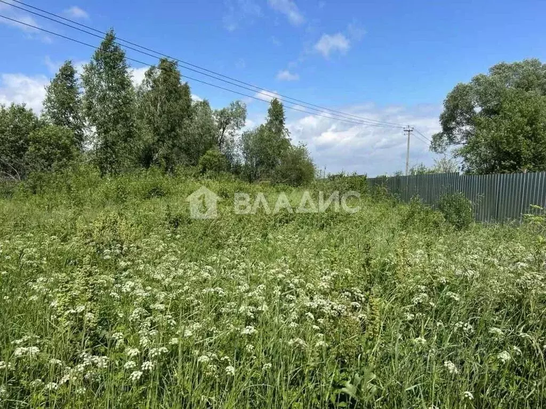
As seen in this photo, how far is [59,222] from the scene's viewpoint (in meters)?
5.63

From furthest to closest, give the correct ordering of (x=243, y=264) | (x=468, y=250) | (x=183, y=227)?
1. (x=183, y=227)
2. (x=468, y=250)
3. (x=243, y=264)

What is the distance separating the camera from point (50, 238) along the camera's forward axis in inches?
176

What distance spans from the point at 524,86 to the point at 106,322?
33004 millimetres

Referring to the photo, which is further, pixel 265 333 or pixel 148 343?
pixel 265 333

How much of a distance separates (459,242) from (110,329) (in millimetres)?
5140

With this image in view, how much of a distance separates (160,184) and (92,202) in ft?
8.68

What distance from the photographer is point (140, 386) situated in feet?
5.25

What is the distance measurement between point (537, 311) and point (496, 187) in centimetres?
817

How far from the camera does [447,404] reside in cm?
150

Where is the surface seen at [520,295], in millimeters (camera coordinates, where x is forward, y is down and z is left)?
(2332, 717, -1952)

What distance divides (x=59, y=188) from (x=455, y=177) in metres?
13.7

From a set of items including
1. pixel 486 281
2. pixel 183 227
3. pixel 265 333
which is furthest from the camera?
pixel 183 227

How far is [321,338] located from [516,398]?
105cm

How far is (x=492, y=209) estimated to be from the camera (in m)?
8.88

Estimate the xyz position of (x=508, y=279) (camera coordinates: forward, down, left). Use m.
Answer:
(2.54, 0.65, -2.02)

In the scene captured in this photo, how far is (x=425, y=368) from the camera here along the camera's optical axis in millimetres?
1740

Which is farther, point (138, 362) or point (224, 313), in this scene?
point (224, 313)

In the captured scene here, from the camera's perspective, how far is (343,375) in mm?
1625

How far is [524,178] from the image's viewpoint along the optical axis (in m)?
8.06

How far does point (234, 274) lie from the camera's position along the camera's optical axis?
10.1 feet

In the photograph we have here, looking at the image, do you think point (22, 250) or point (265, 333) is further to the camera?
point (22, 250)

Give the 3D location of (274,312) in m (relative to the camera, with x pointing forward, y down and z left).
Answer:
(2.32, 0.85, -0.01)
